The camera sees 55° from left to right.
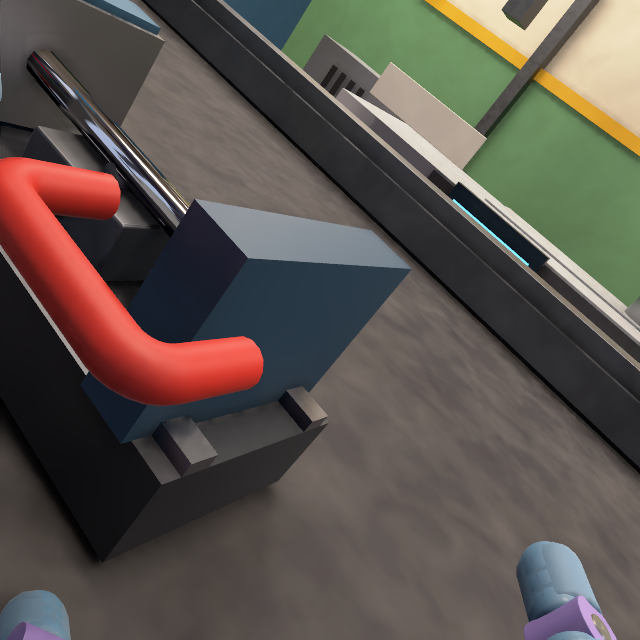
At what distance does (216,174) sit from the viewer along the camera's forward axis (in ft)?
2.29

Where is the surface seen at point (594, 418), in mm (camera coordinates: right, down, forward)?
(366, 131, 812)

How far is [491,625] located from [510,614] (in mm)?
27

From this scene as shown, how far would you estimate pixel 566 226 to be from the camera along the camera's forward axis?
14.680 feet

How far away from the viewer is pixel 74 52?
350mm

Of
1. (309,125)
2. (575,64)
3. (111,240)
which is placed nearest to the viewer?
(111,240)

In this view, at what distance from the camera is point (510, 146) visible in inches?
183.37

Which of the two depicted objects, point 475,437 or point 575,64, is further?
point 575,64

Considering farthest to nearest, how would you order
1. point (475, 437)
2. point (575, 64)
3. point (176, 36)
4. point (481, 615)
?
point (575, 64), point (176, 36), point (475, 437), point (481, 615)

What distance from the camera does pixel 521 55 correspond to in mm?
4566

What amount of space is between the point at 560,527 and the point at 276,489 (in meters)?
0.31

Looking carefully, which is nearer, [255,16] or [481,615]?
[481,615]

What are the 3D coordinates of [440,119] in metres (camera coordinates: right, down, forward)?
(0.460, -0.766, 2.328)

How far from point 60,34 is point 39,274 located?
9.71 inches

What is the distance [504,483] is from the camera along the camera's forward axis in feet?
1.75

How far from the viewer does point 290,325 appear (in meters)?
0.25

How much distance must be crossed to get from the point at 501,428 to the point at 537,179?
4352 millimetres

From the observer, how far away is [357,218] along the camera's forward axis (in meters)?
0.94

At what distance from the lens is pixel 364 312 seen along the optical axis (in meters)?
0.30

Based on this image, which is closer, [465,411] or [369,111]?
[465,411]

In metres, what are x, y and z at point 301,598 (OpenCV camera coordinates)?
(-0.009, 0.135, 0.296)

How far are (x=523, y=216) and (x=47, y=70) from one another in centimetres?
466.9

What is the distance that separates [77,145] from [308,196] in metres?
0.57
